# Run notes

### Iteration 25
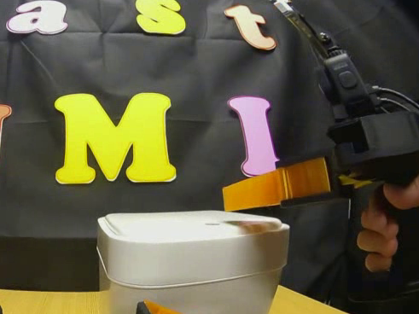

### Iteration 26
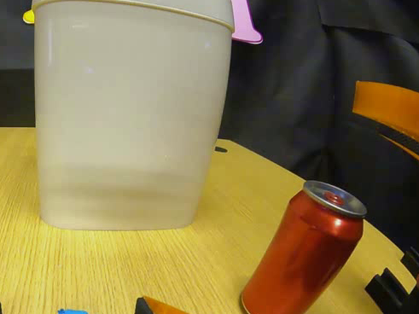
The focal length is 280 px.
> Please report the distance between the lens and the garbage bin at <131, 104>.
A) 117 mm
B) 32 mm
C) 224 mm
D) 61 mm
C)
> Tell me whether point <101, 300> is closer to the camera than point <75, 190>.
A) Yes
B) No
A)
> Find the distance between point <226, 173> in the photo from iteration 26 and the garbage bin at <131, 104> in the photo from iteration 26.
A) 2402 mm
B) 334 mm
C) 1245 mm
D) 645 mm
B)
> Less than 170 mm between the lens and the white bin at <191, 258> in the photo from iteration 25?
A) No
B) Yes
A)
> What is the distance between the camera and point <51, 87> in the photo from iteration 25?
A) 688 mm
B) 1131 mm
A)
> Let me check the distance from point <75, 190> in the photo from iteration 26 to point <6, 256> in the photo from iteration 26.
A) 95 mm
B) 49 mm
A)
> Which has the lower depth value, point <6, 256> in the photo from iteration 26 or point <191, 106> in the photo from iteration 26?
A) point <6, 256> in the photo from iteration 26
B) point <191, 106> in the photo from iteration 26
A)
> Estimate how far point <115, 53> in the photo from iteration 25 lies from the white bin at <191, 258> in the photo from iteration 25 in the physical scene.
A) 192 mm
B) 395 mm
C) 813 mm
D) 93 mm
C)
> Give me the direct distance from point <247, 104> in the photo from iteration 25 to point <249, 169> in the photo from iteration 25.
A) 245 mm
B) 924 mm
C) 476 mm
A)
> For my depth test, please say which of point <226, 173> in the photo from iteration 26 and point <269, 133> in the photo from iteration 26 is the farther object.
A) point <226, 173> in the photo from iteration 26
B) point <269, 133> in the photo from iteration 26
B)
